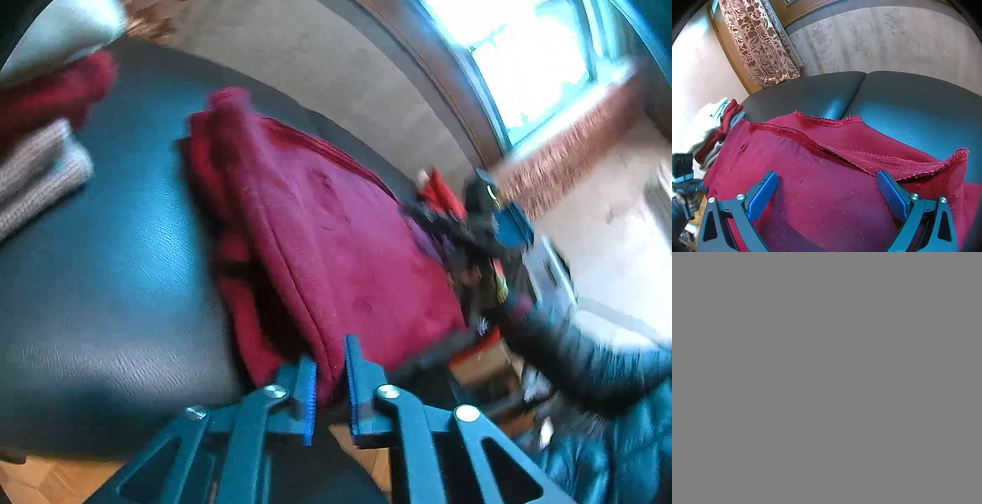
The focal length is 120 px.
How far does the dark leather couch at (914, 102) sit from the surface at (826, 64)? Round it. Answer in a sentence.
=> My estimate is 0.52 metres.
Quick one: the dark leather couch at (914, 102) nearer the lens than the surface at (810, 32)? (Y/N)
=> Y.
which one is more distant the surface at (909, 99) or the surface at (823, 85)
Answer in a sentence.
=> The surface at (823, 85) lies farther out.
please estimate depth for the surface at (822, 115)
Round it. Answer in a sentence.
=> It's about 0.23 metres away.
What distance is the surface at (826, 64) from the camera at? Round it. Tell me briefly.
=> Approximately 0.56 metres.
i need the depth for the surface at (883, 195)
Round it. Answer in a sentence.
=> I'd say 0.09 metres.
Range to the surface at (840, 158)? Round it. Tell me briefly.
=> About 0.13 metres.
